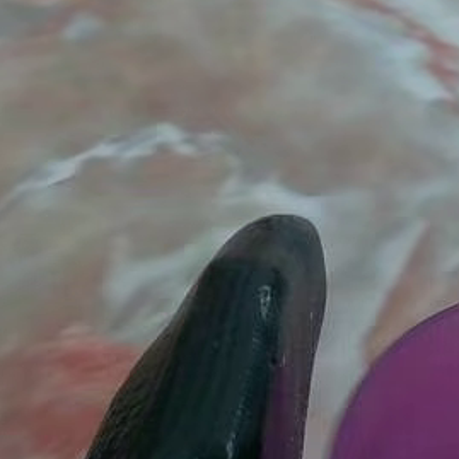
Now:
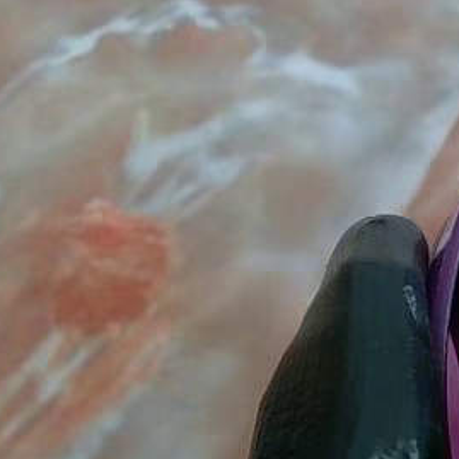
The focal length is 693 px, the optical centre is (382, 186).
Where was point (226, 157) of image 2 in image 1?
hidden
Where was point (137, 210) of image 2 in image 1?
[114, 336]
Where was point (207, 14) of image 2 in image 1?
[185, 140]
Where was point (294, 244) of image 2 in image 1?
hidden
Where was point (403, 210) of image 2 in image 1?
[362, 338]
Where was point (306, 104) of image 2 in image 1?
hidden
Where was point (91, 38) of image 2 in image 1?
[74, 162]
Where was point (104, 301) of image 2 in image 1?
[78, 428]
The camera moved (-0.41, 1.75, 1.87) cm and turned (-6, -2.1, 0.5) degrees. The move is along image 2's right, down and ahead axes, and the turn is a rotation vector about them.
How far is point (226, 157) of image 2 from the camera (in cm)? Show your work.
Match in image 1: hidden, so can't triangulate
Depth by eye ≈ 21.0 cm
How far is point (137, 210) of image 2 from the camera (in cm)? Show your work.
Match in image 1: (114, 336)
Lens distortion: small
With the camera's turn undone = (114, 336) rotated by (6, 2.1, -0.5) degrees = (148, 262)
Disparity in y = 262 − 210 = 52 px
Pixels from centre = 262 − 186 = 76 px
Depth = (focal length × move down − pixels from centre × move ahead) / disparity = (693 × 1.75 − 76 × 1.87) / 52 = (1212.75 − 142.12) / 52 = 1070.63 / 52 = 20.6 cm
